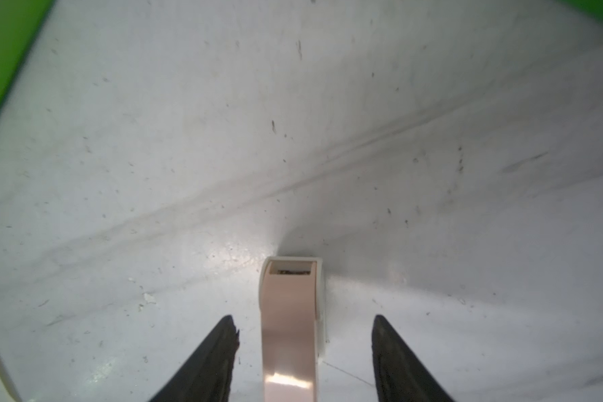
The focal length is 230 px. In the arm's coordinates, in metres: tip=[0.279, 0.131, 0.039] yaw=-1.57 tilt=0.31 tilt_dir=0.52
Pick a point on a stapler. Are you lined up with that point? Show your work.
Stapler: pixel (289, 312)
Spot straight below the gripper: (304, 328)
Error right in the picture ≈ -0.006 m
Error up in the picture ≈ 0.007 m
Picture right, in the arm's axes = (cos(yaw), sin(yaw)) = (cos(-1.57), sin(-1.57)) = (0.001, -1.000)
Picture up, in the arm's axes = (-sin(yaw), cos(yaw)) = (1.000, 0.001)
Move = error right × picture right + error up × picture up = -0.006 × (0.001, -1.000) + 0.007 × (1.000, 0.001) = (0.007, 0.006) m
Goal = tip + move = (0.279, 0.131) + (0.007, 0.006) = (0.286, 0.137) m
Distance to move = √(0.007² + 0.006²) = 0.009 m
Lined up (within 0.02 m)? 0.009 < 0.02, so yes
